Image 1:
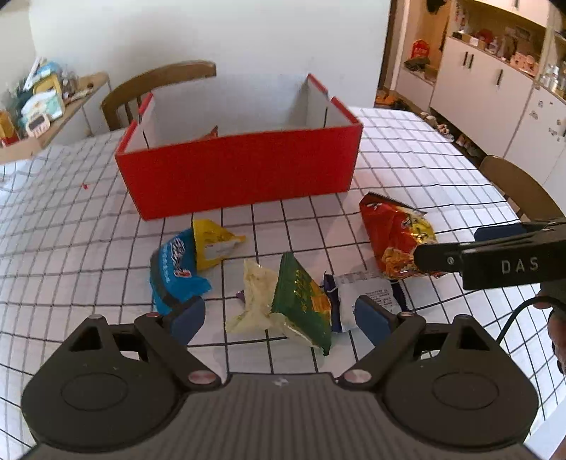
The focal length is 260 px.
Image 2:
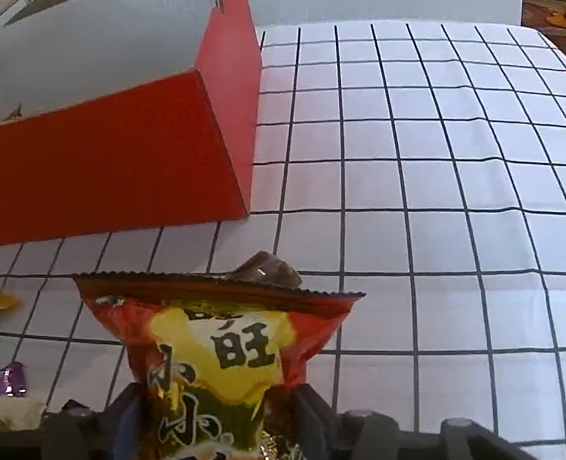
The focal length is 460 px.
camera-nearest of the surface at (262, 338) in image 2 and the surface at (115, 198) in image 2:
surface at (262, 338) in image 2
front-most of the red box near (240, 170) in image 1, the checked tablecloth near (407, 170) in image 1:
red box
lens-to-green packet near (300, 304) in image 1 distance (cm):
18.1
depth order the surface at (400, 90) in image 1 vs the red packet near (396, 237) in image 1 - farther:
surface at (400, 90) in image 1
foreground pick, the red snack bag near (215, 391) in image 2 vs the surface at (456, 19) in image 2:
red snack bag near (215, 391) in image 2
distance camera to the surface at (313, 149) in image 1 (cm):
28.0
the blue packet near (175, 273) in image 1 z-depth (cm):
22.3
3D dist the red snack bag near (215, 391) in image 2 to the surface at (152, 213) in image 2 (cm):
18.0
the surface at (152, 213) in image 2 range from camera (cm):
27.8
